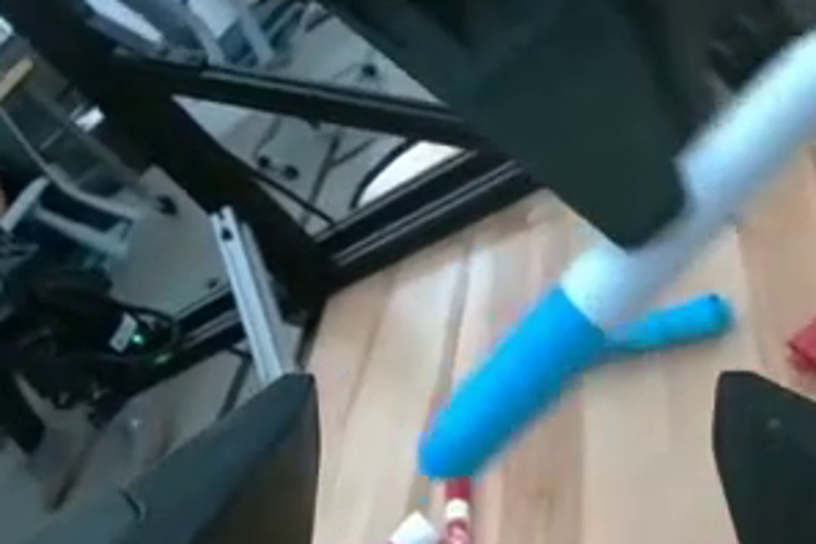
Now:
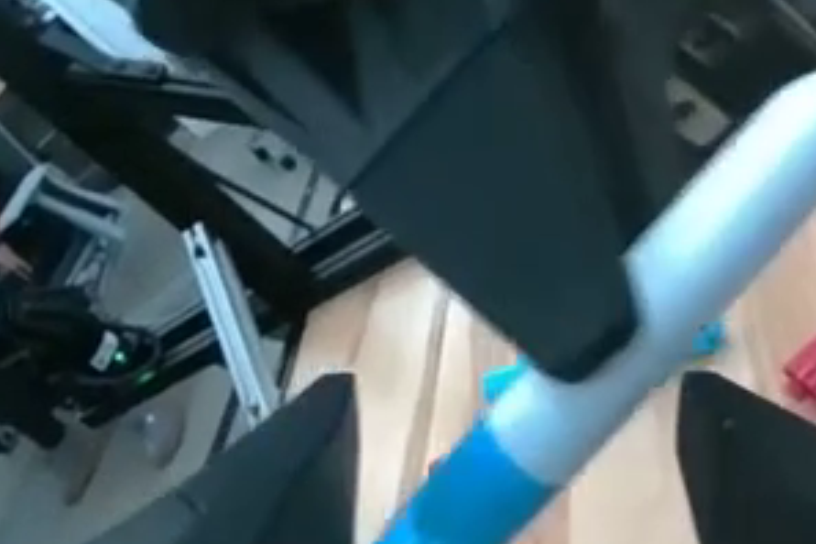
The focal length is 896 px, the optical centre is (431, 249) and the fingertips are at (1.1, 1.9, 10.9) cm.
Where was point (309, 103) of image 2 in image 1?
[426, 42]
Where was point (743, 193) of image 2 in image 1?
[766, 117]
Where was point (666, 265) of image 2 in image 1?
[707, 165]
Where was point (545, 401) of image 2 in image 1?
[608, 262]
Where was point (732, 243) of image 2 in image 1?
[758, 151]
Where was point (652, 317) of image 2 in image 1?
[697, 200]
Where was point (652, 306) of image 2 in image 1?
[696, 193]
